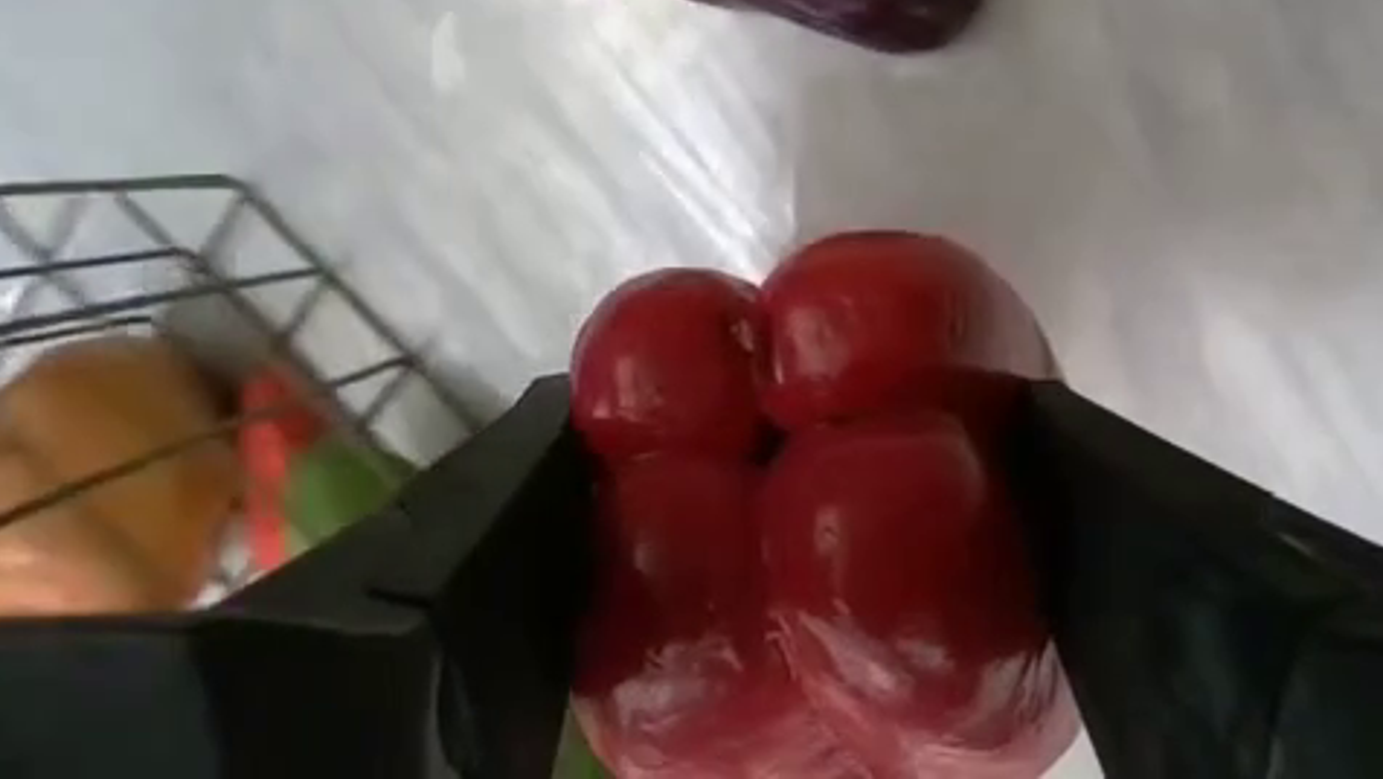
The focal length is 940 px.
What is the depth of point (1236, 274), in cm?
16.6
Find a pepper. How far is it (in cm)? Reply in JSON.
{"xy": [814, 638], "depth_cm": 8.0}
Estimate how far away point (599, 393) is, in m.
0.092
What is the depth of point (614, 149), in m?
0.199
